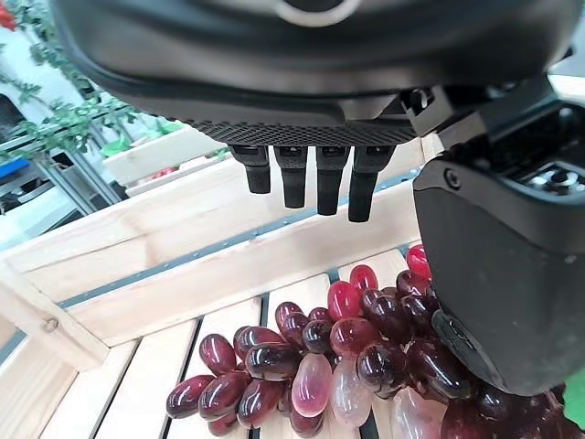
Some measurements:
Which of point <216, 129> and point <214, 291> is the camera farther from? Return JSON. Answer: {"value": "point <214, 291>"}
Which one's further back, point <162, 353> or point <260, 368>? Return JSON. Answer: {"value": "point <162, 353>"}
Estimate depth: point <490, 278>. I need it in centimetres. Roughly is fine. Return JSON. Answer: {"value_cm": 7}
